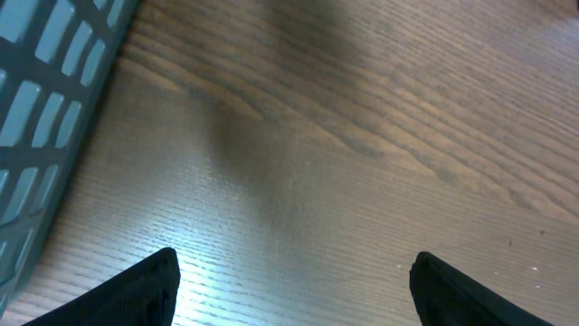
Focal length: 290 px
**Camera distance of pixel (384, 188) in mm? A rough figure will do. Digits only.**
253

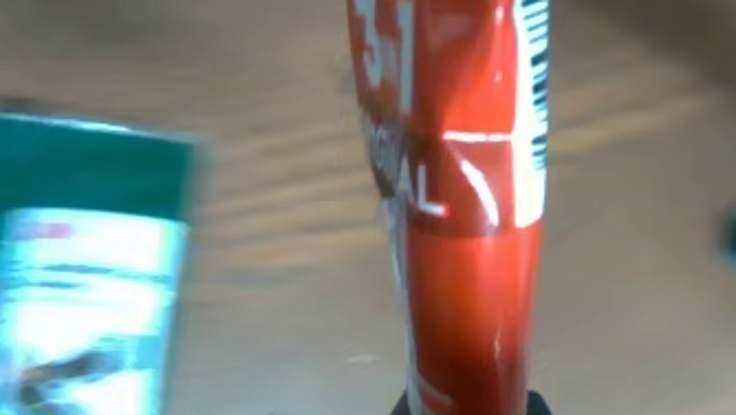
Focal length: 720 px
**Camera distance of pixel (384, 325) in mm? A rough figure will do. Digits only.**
384

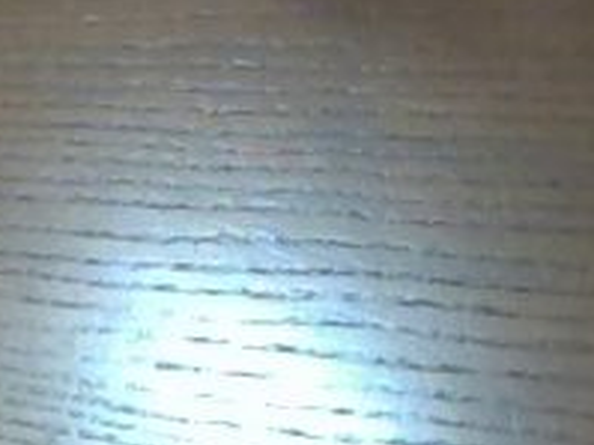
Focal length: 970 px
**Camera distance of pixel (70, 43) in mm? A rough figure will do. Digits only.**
180

